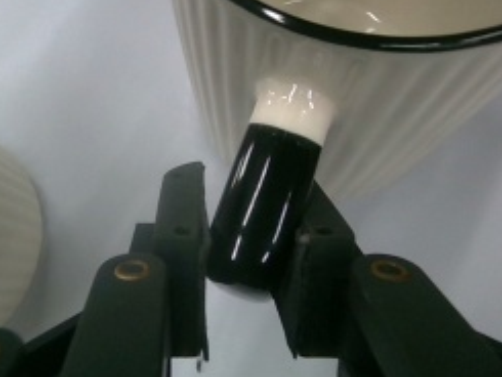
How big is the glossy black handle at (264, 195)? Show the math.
True span ≈ 2.4 cm
Endpoints: (236, 283), (286, 131)
Span in the image = sqrt((286 - 236)^2 + (283 - 131)^2) = 160 px
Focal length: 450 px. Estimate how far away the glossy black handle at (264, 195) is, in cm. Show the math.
Distance from the camera = focal length * true span / span in the image = 450 * 2.4 / 160 = 6.8 cm
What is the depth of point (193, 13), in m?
0.070
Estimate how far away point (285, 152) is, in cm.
6.6
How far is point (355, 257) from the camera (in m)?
0.075
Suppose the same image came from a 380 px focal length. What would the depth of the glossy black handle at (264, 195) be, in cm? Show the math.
Distance from the camera = focal length * true span / span in the image = 380 * 2.4 / 160 = 5.7 cm
